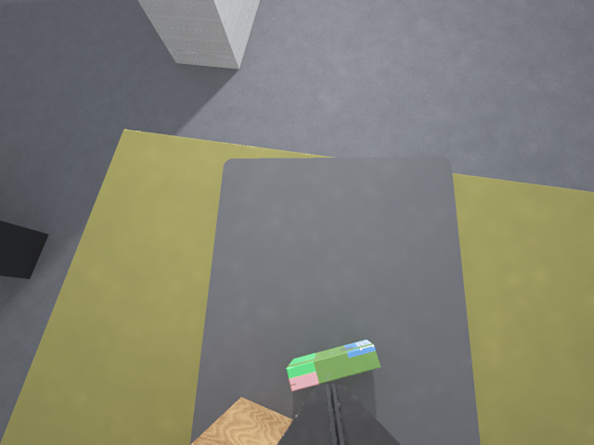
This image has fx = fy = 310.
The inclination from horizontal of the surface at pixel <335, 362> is 0°.
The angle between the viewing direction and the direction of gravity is 17°.
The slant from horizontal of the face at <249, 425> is 90°.
